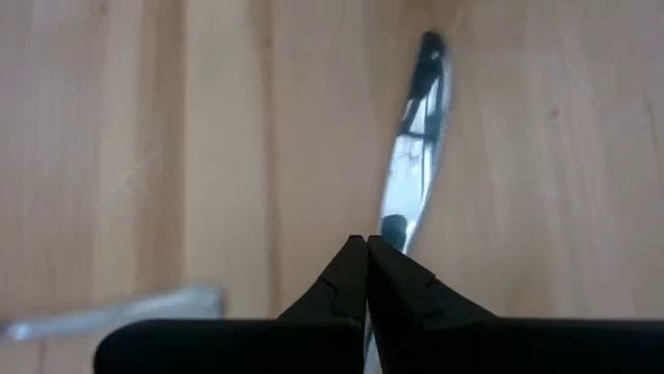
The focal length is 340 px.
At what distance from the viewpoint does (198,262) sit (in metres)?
0.15

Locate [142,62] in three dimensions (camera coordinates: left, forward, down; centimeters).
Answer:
(10.0, 17.3, -6.6)

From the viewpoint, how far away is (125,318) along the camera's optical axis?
15.1 cm

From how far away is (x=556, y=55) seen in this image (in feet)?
0.47

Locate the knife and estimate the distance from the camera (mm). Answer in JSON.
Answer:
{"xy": [415, 147], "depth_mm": 146}

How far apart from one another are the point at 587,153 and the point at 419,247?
0.08 meters

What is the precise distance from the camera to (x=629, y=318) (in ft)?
0.41

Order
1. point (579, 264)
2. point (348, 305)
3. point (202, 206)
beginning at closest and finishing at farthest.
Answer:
point (348, 305)
point (579, 264)
point (202, 206)

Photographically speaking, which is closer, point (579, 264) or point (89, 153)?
point (579, 264)

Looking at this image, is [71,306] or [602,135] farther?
[71,306]

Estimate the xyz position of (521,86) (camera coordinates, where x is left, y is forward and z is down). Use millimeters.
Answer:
(-82, 144, -44)

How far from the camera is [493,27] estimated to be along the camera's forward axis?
0.15m

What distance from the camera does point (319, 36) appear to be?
16.1 cm

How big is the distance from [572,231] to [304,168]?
0.371 ft

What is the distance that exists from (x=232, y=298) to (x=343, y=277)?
9.2 cm

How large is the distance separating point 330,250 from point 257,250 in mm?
33

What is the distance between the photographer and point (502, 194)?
0.454ft

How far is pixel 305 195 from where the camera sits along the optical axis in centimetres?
15.0
